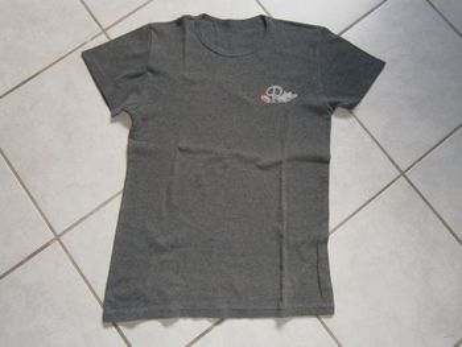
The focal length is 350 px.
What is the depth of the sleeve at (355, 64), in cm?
78.8
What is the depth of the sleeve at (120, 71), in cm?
77.5
